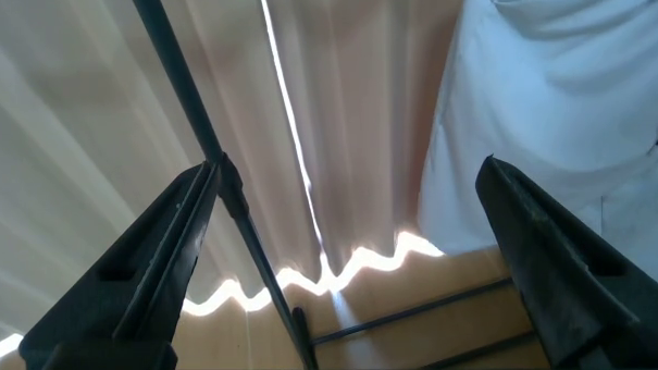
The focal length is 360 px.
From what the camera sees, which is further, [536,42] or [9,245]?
[9,245]

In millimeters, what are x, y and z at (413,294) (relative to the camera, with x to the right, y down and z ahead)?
(259, 337, 1084)

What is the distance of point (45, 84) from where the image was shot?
1.769 ft

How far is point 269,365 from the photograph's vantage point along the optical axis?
993mm

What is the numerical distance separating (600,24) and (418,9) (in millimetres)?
271

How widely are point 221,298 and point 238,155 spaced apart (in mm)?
610

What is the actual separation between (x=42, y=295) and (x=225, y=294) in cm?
49.1

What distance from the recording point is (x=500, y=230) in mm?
157

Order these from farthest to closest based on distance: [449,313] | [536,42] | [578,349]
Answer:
[449,313]
[536,42]
[578,349]

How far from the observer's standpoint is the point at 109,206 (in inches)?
29.71

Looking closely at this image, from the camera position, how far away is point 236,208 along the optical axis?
46.9cm

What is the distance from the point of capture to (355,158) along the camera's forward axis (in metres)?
0.82

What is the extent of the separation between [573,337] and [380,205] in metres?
0.87

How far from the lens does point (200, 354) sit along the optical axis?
1.03 metres

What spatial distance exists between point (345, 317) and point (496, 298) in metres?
0.46

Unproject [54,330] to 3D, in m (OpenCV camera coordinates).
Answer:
(-0.072, 0.038, 0.089)

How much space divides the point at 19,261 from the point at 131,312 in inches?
39.35

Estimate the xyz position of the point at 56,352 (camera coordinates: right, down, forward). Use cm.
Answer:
(-6.7, 4.1, 8.3)

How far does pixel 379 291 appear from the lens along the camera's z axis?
110.1 cm

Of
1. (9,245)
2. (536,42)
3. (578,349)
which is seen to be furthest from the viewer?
(9,245)

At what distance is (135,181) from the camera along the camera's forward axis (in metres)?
0.72

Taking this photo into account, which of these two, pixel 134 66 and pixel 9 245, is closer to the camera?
pixel 134 66
